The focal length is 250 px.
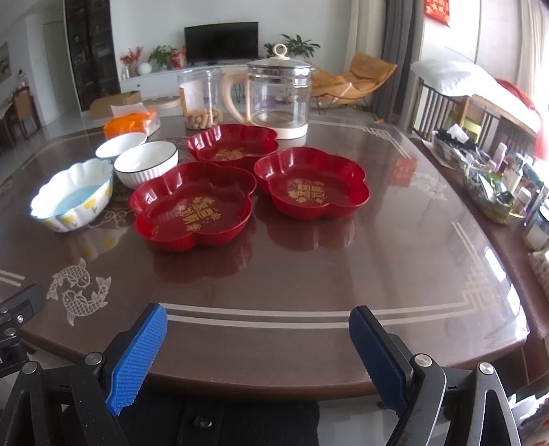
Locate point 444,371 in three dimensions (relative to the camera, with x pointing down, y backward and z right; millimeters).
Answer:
(47, -58, 57)

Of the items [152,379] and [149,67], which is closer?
[152,379]

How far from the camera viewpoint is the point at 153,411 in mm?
171

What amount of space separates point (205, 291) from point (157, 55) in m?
3.26

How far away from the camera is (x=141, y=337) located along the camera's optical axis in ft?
0.24

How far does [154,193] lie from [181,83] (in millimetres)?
363

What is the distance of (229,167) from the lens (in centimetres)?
37.6

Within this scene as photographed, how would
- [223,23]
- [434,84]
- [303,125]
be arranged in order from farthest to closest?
[223,23]
[434,84]
[303,125]

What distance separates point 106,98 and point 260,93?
2.90 metres

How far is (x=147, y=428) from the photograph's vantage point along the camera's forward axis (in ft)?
0.51

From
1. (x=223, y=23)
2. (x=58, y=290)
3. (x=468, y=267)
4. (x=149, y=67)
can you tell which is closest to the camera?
(x=58, y=290)

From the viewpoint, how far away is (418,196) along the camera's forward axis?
0.43m

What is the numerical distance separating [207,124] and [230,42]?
256.1 cm

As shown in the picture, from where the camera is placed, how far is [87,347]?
189 millimetres

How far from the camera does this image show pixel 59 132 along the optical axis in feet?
7.74

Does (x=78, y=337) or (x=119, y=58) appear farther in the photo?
(x=119, y=58)

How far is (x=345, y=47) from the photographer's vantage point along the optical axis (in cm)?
235.0

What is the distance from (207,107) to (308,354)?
58.6 centimetres

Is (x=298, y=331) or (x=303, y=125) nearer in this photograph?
(x=298, y=331)

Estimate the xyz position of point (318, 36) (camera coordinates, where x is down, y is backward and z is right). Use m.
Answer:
(-2.149, -2.291, 0.546)

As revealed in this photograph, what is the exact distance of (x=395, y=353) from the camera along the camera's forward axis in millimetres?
70

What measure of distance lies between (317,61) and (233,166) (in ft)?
9.27

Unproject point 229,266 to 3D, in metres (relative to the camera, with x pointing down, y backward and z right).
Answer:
(0.051, -0.288, -0.052)
